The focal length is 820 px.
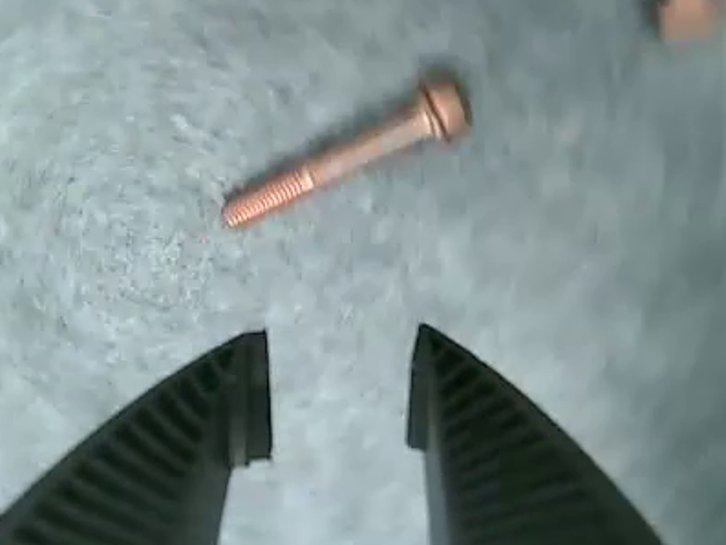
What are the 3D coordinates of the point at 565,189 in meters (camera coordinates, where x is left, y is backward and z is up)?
(-0.056, -0.228, 0.023)

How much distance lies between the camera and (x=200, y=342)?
253 mm

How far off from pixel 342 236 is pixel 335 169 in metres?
0.020

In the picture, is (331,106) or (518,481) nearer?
(518,481)

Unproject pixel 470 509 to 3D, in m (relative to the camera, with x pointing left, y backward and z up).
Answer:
(-0.012, -0.094, -0.026)

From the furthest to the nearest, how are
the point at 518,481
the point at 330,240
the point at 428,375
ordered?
the point at 330,240, the point at 428,375, the point at 518,481

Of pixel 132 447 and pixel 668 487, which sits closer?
pixel 132 447

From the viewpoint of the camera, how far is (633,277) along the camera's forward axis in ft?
0.768

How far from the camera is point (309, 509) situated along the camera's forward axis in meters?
0.267

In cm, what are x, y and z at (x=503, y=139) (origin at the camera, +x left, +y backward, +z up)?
(-3.8, -22.6, 3.6)

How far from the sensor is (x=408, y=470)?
259 millimetres

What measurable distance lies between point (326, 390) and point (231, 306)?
0.039 metres

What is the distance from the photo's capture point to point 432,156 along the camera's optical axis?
0.229 m

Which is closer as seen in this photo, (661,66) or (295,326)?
(661,66)

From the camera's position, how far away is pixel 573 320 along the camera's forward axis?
0.240 meters

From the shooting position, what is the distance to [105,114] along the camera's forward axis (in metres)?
0.233

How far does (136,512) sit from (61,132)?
6.70 inches

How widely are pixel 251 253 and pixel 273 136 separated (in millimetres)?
36

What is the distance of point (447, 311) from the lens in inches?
9.54

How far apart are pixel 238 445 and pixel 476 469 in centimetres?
3.7

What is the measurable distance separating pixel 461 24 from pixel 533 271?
72 millimetres

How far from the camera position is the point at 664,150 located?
0.731 feet

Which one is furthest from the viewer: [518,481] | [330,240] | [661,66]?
[330,240]
